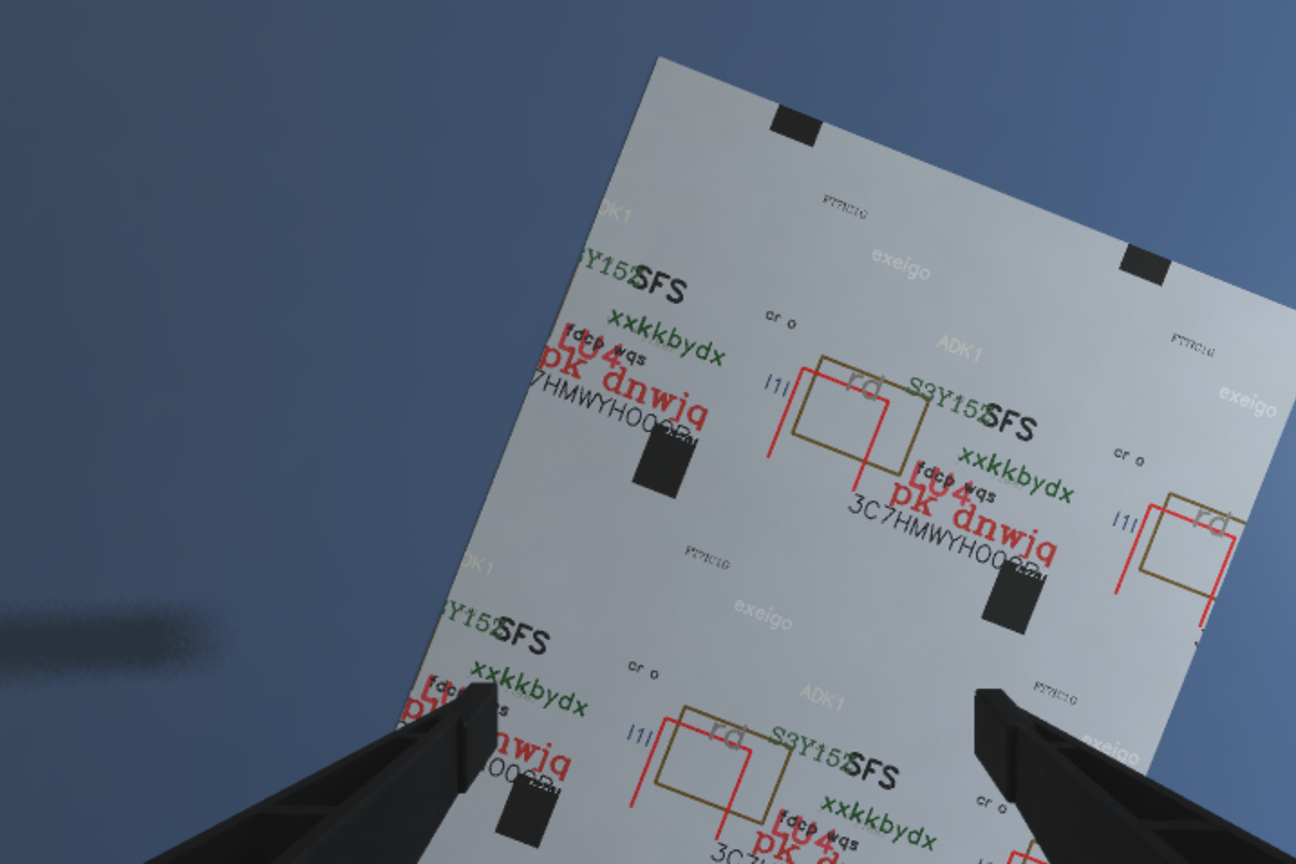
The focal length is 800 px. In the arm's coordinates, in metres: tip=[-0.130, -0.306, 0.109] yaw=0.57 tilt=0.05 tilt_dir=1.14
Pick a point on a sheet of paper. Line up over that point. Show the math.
Sheet of paper: pixel (841, 505)
Spot straight below the gripper: (724, 619)
Error right in the image ≈ 0.034 m
Error up in the image ≈ 0.033 m
Image right, in the arm's axes = (cos(yaw), sin(yaw)) = (cos(0.57), sin(0.57)) = (0.842, 0.540)
Image up, in the arm's axes = (-sin(yaw), cos(yaw)) = (-0.540, 0.842)
Move = error right * image right + error up * image up = 0.034 * (0.842, 0.540) + 0.033 * (-0.540, 0.842) = (0.011, 0.046) m
New position = tip + move = (-0.130, -0.306) + (0.011, 0.046) = (-0.119, -0.260) m
Length of the move = sqrt(0.011^2 + 0.046^2) = 0.047 m
Lined up to begin with (within 0.02 m)? 0.047 >= 0.02, so no
